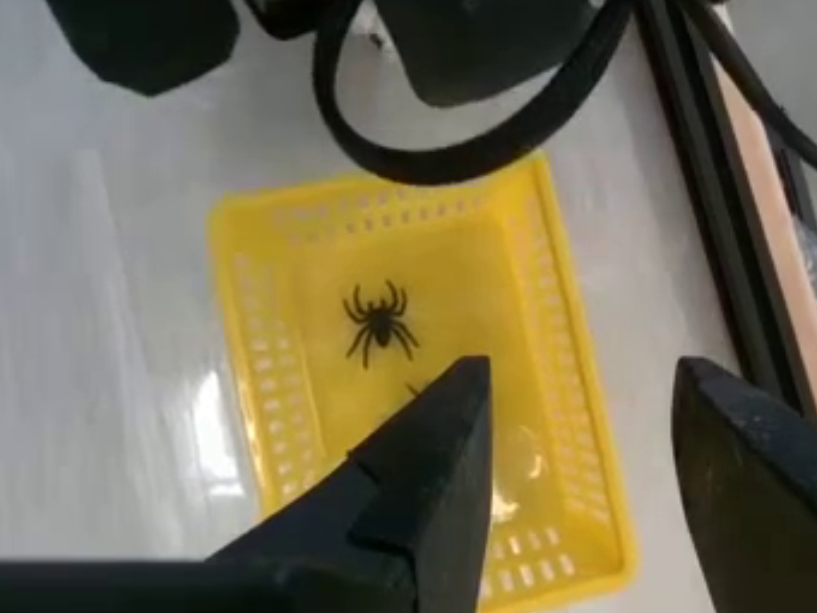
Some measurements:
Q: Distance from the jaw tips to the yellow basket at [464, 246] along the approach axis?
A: 197 millimeters.
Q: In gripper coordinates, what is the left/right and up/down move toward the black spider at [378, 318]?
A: Left by 68 millimeters, down by 68 millimeters.
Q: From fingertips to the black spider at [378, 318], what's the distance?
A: 205 millimeters.
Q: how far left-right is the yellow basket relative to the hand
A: Left by 35 millimeters.
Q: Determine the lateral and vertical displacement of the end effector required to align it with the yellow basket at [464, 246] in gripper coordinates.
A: Left by 35 millimeters, down by 44 millimeters.
